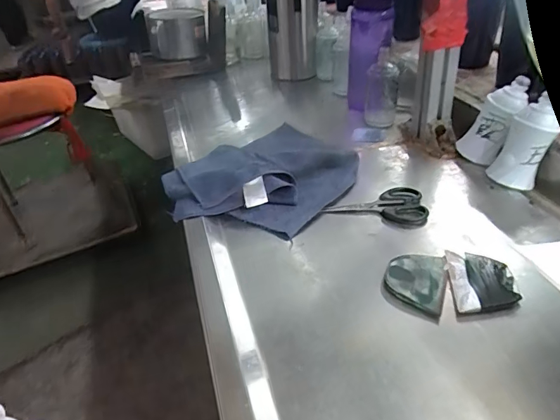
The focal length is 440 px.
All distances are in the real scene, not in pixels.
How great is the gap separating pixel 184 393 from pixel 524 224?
0.807 m

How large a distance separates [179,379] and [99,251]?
71.1 centimetres

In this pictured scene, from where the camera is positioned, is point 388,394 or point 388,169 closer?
point 388,394

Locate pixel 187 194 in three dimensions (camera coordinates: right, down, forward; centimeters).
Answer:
(-12.1, -2.0, 57.3)

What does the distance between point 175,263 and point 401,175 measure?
1.124m

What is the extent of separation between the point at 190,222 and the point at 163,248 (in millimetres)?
1067

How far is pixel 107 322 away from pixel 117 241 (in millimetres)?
426

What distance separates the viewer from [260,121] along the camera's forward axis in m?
0.931

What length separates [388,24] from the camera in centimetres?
75.9

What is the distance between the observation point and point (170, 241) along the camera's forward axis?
156.4cm

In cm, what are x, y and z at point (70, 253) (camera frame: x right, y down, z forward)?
(-74.2, 15.4, 154.3)

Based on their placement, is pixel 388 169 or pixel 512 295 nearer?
pixel 512 295

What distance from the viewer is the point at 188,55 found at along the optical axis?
105.4 cm

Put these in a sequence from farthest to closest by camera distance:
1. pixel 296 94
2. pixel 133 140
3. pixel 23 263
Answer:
pixel 133 140, pixel 23 263, pixel 296 94

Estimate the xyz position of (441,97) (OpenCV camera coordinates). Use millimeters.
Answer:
(241, -169, 651)

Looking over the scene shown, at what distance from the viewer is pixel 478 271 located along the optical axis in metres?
0.444

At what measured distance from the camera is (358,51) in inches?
30.49

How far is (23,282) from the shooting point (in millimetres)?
1543

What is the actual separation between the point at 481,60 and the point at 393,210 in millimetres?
517

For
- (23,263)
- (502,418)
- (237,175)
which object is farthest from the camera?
(23,263)

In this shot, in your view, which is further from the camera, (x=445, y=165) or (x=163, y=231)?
(x=163, y=231)

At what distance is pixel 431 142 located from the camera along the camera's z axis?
67.5 cm

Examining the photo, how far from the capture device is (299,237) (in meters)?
0.528
